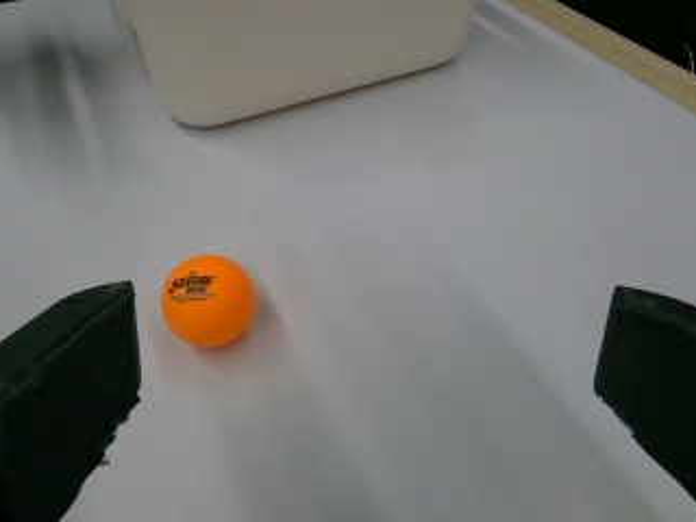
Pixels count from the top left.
<question>Checking: how far is the ball at (209, 299) from my camera right now? Tell me briefly.</question>
<answer>It's about 7.3 inches away.</answer>
<question>Using depth, how far is the ball at (209, 299) from the point at (116, 318)? Tell me briefly.</question>
<answer>Approximately 4.4 inches.</answer>
<question>So how far away from us is the point at (168, 305) in this picture? Tell me briefly.</question>
<answer>Estimated at 7.4 inches.</answer>
<question>I'd like the distance from the camera to the point at (359, 338). Tell me briefly.</question>
<answer>Looks like 8.7 inches.</answer>
<question>Report the depth value at the point at (116, 318). Tell me briefly.</question>
<answer>It's roughly 3.0 inches from the lens.</answer>
<question>Figure out the depth difference between the point at (414, 96) and the closer point at (577, 475)
Tell me briefly.</question>
<answer>About 6.4 inches further away.</answer>
<question>The point at (414, 96) is how far from the point at (340, 168)? Tell me briefly.</question>
<answer>3.9 inches or so.</answer>
<question>Let me check the distance from the point at (577, 475) to the point at (531, 190). Tell me briefly.</question>
<answer>The distance is about 6.5 inches.</answer>
